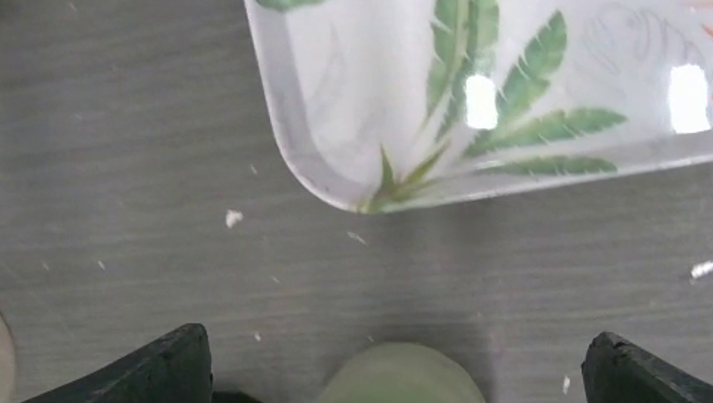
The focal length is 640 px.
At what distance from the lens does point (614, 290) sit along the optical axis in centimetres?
28.6

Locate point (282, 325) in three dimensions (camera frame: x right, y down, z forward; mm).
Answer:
(-38, 65, 332)

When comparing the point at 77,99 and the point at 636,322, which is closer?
the point at 636,322

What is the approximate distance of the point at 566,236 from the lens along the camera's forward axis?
28.9cm

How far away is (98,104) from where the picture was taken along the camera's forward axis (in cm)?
34.5

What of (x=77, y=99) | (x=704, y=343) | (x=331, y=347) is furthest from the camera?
(x=77, y=99)

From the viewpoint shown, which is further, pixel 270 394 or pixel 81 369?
pixel 81 369

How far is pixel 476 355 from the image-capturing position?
0.306 metres

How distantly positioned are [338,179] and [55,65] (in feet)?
0.532

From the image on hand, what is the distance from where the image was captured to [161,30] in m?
0.331

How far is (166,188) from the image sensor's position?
13.39 inches

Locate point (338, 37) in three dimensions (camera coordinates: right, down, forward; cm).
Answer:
(-0.7, -7.4, 30.3)

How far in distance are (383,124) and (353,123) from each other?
14 mm

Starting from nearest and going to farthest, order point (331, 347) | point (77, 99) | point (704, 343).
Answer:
point (704, 343)
point (331, 347)
point (77, 99)

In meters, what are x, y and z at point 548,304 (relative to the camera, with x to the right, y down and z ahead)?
(0.091, 0.049, 0.294)

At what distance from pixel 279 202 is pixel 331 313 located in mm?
61

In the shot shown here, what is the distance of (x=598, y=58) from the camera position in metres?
0.273

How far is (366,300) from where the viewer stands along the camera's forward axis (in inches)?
12.53

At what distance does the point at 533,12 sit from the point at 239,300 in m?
0.199

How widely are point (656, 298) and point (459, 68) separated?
0.138 meters

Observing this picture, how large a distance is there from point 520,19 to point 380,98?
7.1cm

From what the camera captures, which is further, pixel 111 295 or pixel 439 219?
pixel 111 295

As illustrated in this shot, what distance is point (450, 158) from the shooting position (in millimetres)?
296
